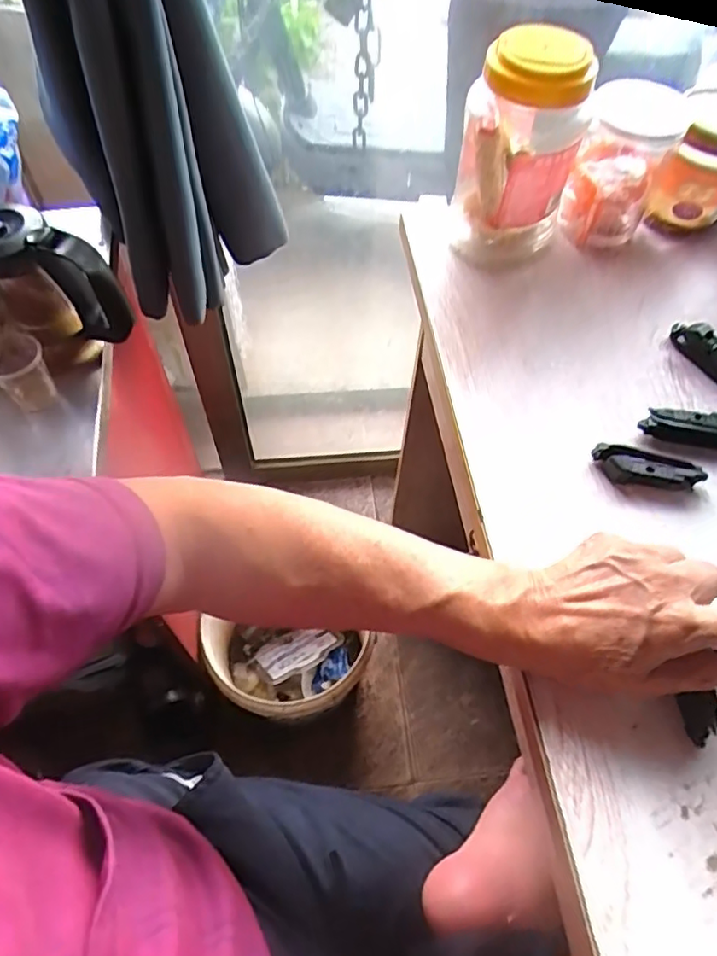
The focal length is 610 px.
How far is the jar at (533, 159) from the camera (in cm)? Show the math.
Edge pixels: (540, 23), (507, 263)
Real size: about 20.7 cm
Size in the image = sqrt((540 - 507)^2 + (263 - 23)^2) = 242 px
Distance = focal length * real size / size in the image = 610 * 20.7 / 242 = 52.2 cm
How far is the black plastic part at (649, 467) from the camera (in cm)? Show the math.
Edge pixels: (593, 462), (707, 474)
Real size: about 8.4 cm
Size in the image = sqrt((707 - 593)^2 + (474 - 462)^2) = 115 px
Distance = focal length * real size / size in the image = 610 * 8.4 / 115 = 44.6 cm
